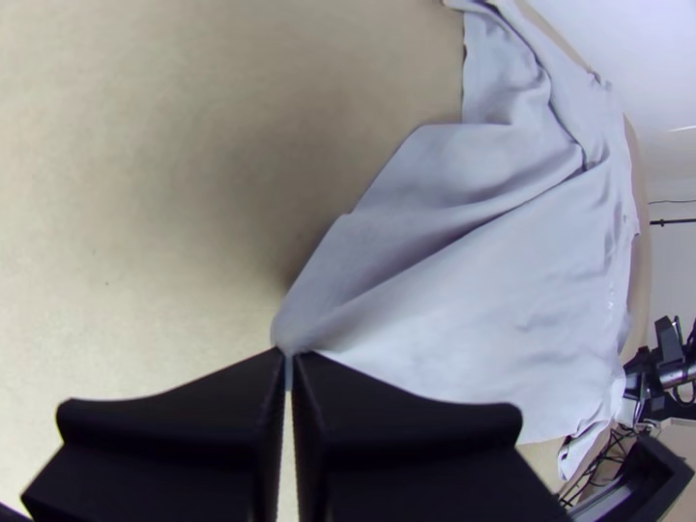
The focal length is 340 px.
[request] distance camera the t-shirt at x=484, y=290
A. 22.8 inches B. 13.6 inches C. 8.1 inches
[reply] C.
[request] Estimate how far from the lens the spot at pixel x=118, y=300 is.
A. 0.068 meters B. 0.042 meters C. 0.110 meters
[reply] C.
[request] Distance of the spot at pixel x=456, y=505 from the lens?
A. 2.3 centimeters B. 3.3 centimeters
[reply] B.
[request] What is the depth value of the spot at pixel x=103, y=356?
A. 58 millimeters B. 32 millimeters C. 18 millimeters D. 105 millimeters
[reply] D.
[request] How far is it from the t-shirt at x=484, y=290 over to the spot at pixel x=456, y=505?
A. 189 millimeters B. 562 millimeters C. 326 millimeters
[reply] A.
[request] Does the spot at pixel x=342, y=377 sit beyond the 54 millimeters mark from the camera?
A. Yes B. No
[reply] A.
